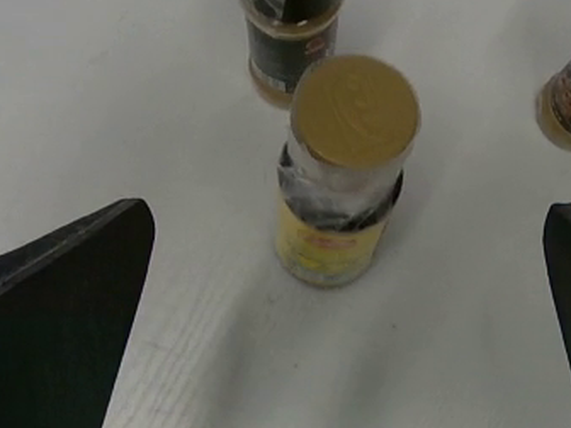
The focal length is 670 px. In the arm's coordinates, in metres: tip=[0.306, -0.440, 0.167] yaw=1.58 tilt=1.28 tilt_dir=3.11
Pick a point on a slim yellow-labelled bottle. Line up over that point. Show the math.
Slim yellow-labelled bottle: at (342, 182)
Where the gripper would land: (313, 310)
Gap right in the picture ≈ -0.001 m
Gap up in the picture ≈ 0.009 m
Picture right, in the arm's axes = (cos(yaw), sin(yaw)) = (cos(1.58), sin(1.58)) = (-0.009, 1.000)
Picture up, in the arm's axes = (-sin(yaw), cos(yaw)) = (-1.000, -0.009)
Move = gap right × picture right + gap up × picture up = -0.001 × (-0.009, 1.000) + 0.009 × (-1.000, -0.009) = (-0.009, -0.001) m
Target = tip + move = (0.306, -0.440) + (-0.009, -0.001) = (0.297, -0.441) m
Distance to move = √((-0.009)² + (-0.001)²) = 0.009 m
Already lined up (within 0.02 m)? 0.009 < 0.02, so yes
